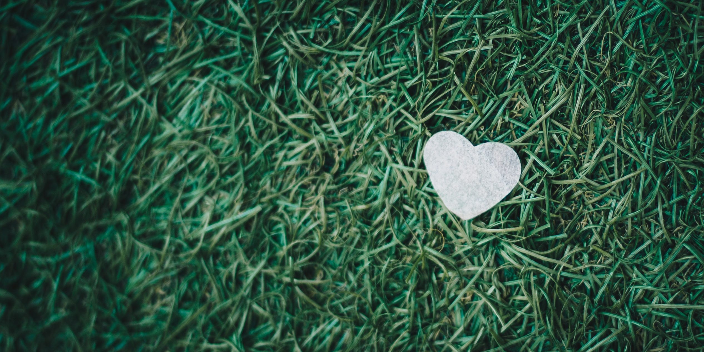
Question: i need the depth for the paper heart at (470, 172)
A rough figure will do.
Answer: 7 in

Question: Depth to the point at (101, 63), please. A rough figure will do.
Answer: 7 in

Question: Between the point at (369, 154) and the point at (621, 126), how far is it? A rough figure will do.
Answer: 4 in

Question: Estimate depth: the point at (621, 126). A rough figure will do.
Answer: 7 in

